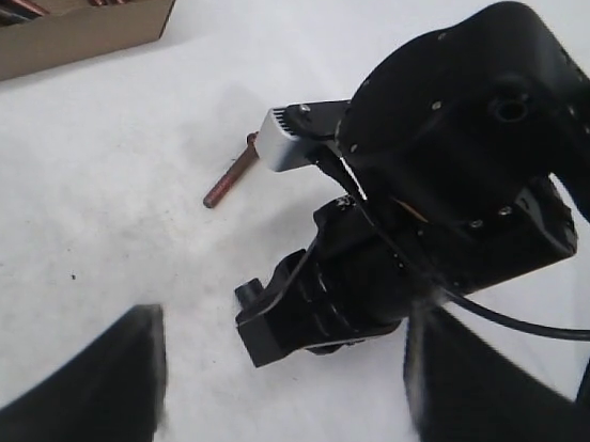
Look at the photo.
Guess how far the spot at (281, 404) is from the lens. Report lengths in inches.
13.0 inches

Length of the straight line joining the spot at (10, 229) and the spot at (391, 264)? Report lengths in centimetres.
21.5 centimetres

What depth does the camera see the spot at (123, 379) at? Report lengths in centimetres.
9.2 centimetres

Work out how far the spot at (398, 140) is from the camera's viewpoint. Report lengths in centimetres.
18.8 centimetres

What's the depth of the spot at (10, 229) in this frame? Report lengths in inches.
11.8 inches

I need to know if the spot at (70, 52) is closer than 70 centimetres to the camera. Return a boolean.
True

